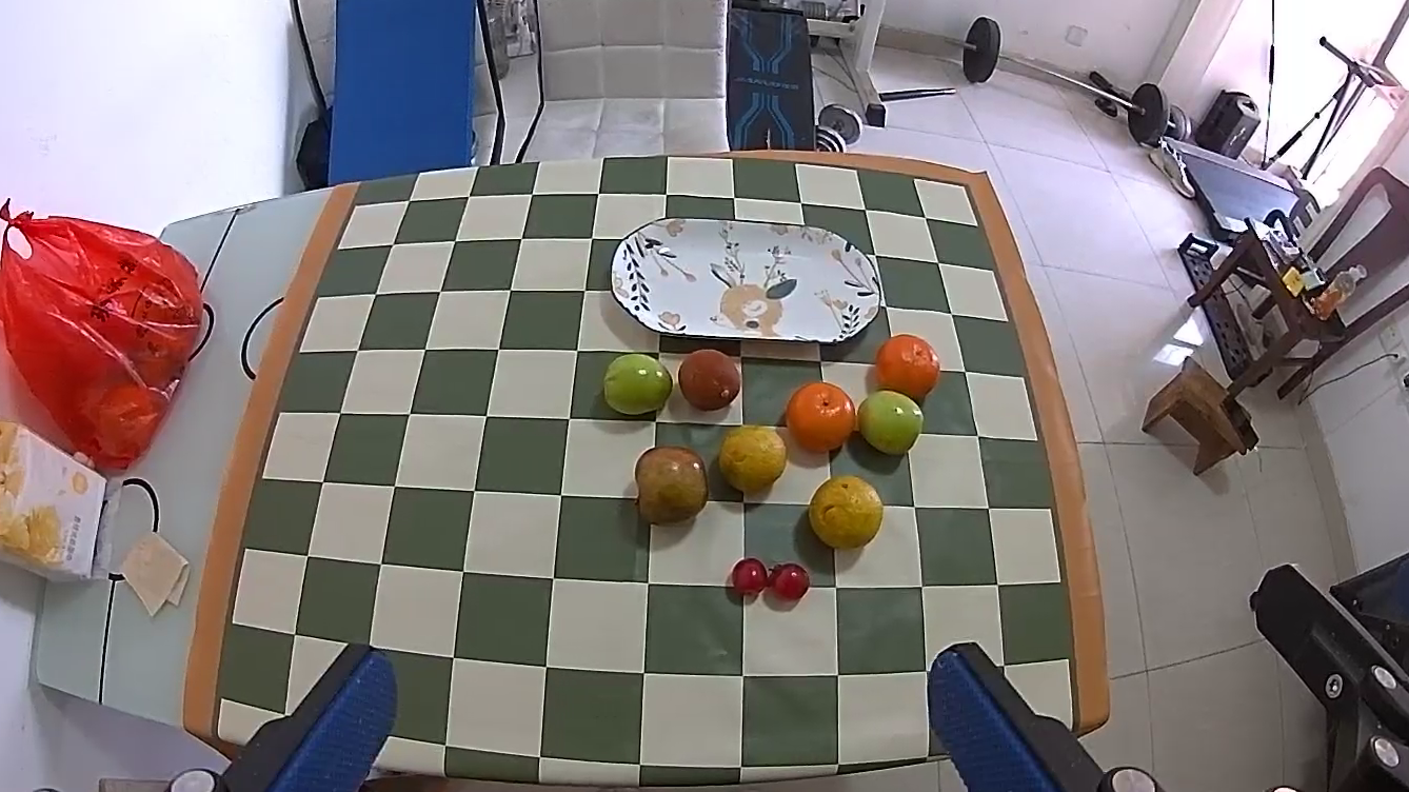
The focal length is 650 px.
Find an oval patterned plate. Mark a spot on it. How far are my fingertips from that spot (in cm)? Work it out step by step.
Where the fingertips would meet: pixel (659, 626), depth: about 13.1 cm
Oval patterned plate: pixel (694, 277), depth: about 65.5 cm
Ahead = object depth - fingertip depth = 65.5 - 13.1 = 52.4 cm
Right of the fingertips: about 3.6 cm
Down from the fingertips: about -22.4 cm
Straight-line distance = sqrt(ahead^2 + right^2 + down^2) = sqrt(52.4^2 + 3.6^2 + (-22.4)^2) = 57.1 cm
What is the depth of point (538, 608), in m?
0.522
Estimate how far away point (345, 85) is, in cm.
101.2
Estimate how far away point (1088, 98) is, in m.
2.139
